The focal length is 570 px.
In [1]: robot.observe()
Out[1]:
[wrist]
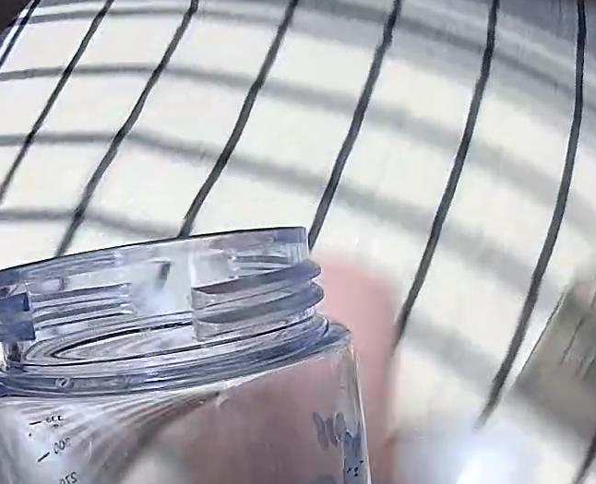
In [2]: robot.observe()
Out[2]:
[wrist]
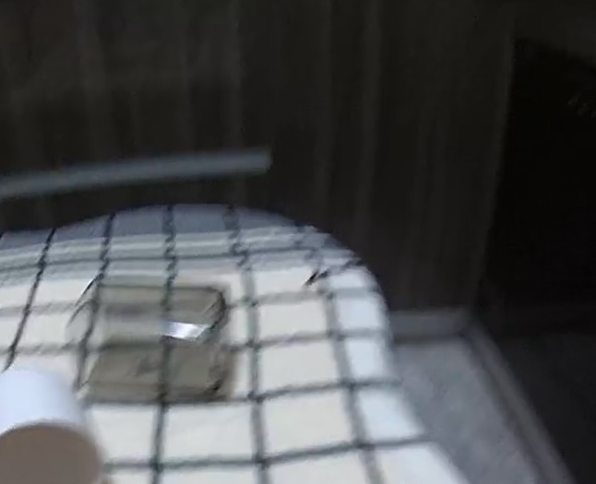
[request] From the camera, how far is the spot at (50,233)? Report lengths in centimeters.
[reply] roughly 55 centimetres
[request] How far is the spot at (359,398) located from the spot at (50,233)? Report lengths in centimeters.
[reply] roughly 38 centimetres
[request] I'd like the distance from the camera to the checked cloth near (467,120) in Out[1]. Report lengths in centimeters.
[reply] roughly 31 centimetres
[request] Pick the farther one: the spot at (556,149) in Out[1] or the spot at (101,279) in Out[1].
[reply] the spot at (556,149) in Out[1]
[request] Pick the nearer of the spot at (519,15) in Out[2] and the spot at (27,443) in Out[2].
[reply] the spot at (27,443) in Out[2]
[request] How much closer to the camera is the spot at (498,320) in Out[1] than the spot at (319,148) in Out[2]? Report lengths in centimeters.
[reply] 67 centimetres
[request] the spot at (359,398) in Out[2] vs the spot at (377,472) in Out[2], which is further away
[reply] the spot at (359,398) in Out[2]
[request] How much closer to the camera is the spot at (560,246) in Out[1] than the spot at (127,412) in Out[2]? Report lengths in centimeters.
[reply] 5 centimetres
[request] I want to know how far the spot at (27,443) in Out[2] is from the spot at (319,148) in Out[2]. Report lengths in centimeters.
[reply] roughly 76 centimetres
